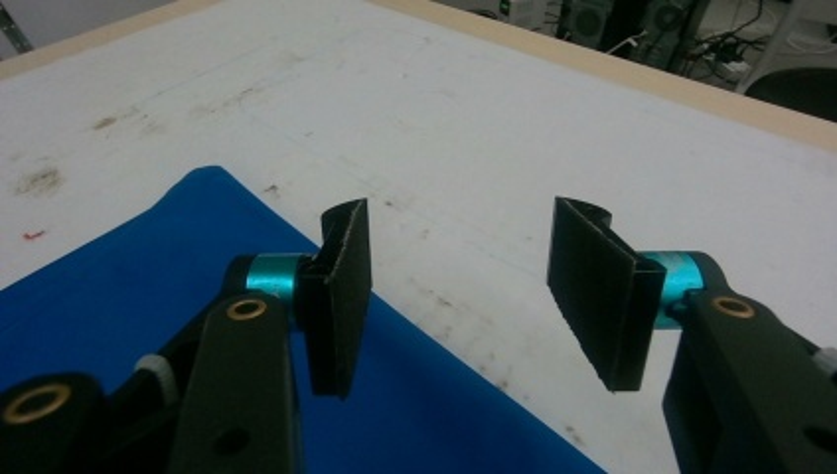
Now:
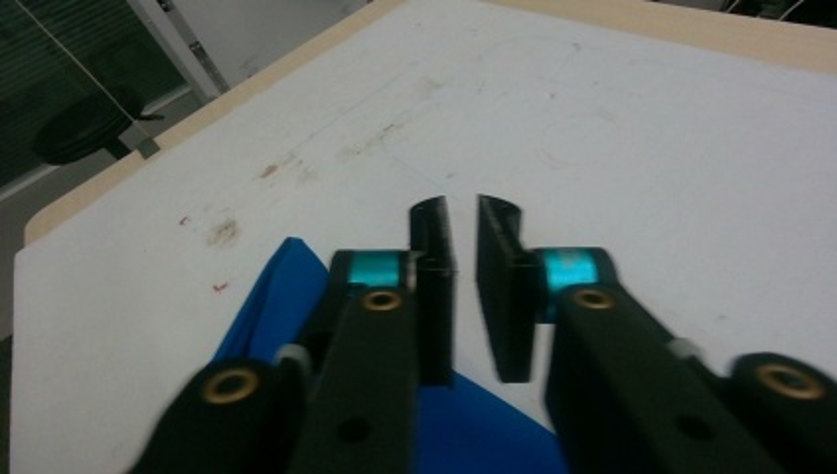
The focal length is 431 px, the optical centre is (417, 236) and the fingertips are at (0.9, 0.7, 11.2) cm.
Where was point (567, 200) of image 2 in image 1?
[416, 156]
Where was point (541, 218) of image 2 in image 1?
[393, 169]
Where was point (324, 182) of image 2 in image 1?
[173, 136]
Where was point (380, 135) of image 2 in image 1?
[237, 97]
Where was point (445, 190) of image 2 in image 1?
[303, 146]
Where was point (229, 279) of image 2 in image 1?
[48, 227]
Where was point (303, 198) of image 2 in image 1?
[147, 150]
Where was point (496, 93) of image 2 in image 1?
[355, 70]
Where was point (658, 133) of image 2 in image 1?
[489, 109]
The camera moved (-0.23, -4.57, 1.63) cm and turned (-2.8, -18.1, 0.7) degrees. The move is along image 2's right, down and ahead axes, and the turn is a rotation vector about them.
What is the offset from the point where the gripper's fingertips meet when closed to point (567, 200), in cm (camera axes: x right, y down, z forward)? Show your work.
Same point in image 1: (416, 156)
Lens distortion: small
Without the rotation = (416, 156) rotated by (2.8, 18.1, -0.7) degrees = (556, 128)
Parallax in y = 128 - 200 = -72 px
Pixels from centre = 128 - 236 = -108 px
Depth = (focal length * move down - pixels from centre * move ahead) / parallax = (431 * (-4.57) - (-108) * 1.63) / (-72) = (-1969.67 - (-176.04)) / (-72) = -1793.63 / (-72) = 24.9 cm
Right of the camera = (x - centre x) * depth / focal length = (567 - 417) * 24.9 / 431 = 8.7 cm
Down from the camera = (y - centre y) * depth / focal length = (200 - 236) * 24.9 / 431 = -2.1 cm
From the fingertips = (right, down, depth) - fingertips = (8.7, -2.1, 24.9) - (0.9, 0.7, 11.2) = (7.8, -2.8, 13.7) cm
Is that point where the fingertips would close? no
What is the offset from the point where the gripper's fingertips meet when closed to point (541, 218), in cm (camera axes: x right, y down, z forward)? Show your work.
Same point in image 1: (393, 169)
Lens distortion: small
Without the rotation = (393, 169) rotated by (2.8, 18.1, -0.7) degrees = (531, 144)
Parallax in y = 144 - 218 = -74 px
Pixels from centre = 144 - 236 = -92 px
Depth = (focal length * move down - pixels from centre * move ahead) / parallax = (431 * (-4.57) - (-92) * 1.63) / (-74) = (-1969.67 - (-149.96)) / (-74) = -1819.71 / (-74) = 24.6 cm
Right of the camera = (x - centre x) * depth / focal length = (541 - 417) * 24.6 / 431 = 7.1 cm
Down from the camera = (y - centre y) * depth / focal length = (218 - 236) * 24.6 / 431 = -1.0 cm
From the fingertips = (right, down, depth) - fingertips = (7.1, -1.0, 24.6) - (0.9, 0.7, 11.2) = (6.2, -1.7, 13.4) cm
Is that point where the fingertips would close? no
